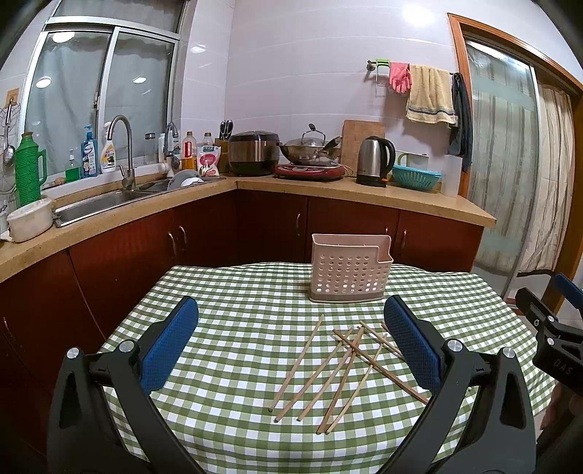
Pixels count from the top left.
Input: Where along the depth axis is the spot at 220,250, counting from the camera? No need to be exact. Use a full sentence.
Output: In this image, the depth of the spot at 220,250 is roughly 993 mm.
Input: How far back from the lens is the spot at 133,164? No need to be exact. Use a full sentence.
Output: The distance between the camera and the spot at 133,164 comes out to 1075 mm.
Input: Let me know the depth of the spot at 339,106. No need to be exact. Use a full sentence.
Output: The estimated depth of the spot at 339,106 from the camera is 1217 mm.
